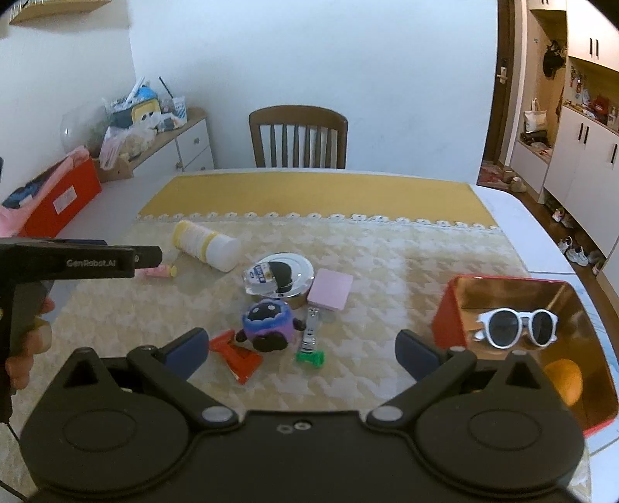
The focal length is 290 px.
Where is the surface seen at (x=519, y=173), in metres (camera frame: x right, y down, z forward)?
(2.144, -0.908, 2.167)

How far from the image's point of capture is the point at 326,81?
99.1 cm

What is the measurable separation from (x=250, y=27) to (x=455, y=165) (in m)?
1.091

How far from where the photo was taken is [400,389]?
9.32 inches

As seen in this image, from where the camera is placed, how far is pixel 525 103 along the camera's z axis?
1.844 metres

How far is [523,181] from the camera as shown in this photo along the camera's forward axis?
2.112 meters

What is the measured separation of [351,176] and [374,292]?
0.306 m

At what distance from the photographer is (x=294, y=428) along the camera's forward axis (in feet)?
0.175

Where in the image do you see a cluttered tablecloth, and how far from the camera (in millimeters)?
(387,252), 381 millimeters

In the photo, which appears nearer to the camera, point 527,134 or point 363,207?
point 363,207

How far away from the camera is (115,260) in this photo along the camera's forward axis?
15.9 centimetres

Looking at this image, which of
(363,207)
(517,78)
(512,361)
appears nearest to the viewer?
(512,361)

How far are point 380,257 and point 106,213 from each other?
575mm

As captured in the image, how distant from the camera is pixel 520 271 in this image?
13.28 inches

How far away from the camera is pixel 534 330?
9.45 inches

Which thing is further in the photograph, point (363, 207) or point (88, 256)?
point (363, 207)

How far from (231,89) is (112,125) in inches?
20.37

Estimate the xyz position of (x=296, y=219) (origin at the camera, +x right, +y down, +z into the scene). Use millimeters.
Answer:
(-12, -71, 449)
